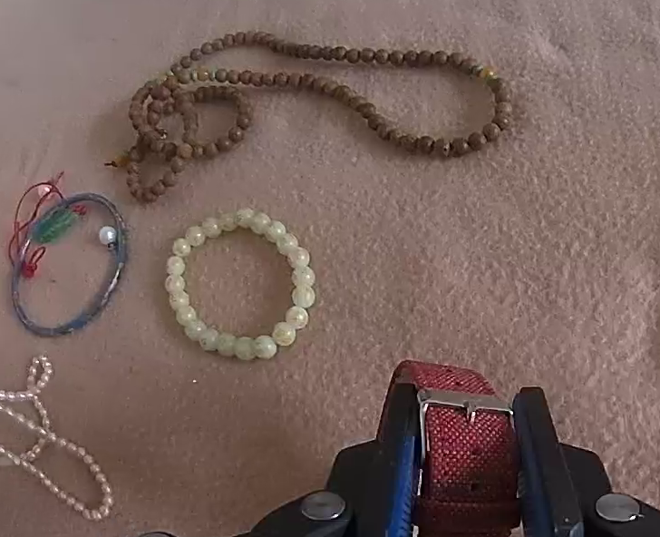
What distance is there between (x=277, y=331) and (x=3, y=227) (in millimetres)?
196

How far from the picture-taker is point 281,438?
18.0cm

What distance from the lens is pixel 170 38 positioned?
0.982ft

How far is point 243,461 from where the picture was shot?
0.181 meters

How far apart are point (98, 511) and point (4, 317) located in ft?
0.373

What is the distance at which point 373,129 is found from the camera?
0.219 metres

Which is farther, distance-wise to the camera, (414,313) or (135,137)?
(135,137)

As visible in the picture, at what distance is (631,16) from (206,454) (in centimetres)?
25.5

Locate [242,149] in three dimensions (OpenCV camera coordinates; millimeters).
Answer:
(-40, -51, 239)

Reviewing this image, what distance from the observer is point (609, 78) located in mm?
198

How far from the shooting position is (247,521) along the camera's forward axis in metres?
0.172

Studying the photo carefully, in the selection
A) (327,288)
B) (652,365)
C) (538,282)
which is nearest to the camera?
(652,365)

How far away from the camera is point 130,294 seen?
0.737 feet

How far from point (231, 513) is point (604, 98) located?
208 mm

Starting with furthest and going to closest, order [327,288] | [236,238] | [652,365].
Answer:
[236,238]
[327,288]
[652,365]

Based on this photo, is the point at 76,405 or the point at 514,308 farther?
the point at 76,405

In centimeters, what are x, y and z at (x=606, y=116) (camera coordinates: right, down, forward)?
(10.5, -6.0, 19.1)

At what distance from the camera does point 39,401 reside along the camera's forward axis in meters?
0.218

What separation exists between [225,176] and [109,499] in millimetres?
139

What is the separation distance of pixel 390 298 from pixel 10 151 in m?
0.271

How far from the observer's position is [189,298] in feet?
0.701

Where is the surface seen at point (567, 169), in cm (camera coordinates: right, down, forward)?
(8.5, -3.6, 18.7)

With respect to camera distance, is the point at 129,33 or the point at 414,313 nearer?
the point at 414,313
